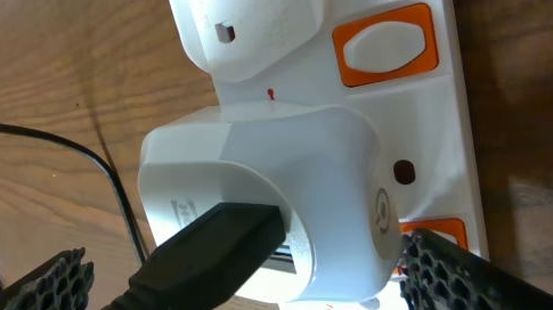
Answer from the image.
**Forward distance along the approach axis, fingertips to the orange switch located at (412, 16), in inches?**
Roughly 0.6 inches ahead of the tips.

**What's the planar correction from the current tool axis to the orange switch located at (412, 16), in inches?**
The gripper should go 1.6 inches to the right and 2.4 inches up.

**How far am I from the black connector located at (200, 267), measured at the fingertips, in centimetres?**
roughly 3.8 centimetres

